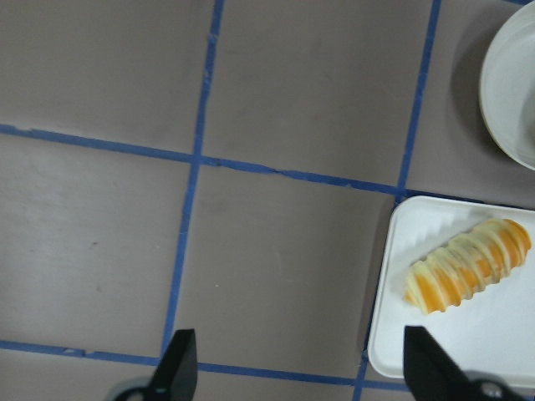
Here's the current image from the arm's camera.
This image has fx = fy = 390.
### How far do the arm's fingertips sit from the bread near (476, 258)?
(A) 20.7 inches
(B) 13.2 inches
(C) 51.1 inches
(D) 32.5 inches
B

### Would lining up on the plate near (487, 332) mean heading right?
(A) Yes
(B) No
A

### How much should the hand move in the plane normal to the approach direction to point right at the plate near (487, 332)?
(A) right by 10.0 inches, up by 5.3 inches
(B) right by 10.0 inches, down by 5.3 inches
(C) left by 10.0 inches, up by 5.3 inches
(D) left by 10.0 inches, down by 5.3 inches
B

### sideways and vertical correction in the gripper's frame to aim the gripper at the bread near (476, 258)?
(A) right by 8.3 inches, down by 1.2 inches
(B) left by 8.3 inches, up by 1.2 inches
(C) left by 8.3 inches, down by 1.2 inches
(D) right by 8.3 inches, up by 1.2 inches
A

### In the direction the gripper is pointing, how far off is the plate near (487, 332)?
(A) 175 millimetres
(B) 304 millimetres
B

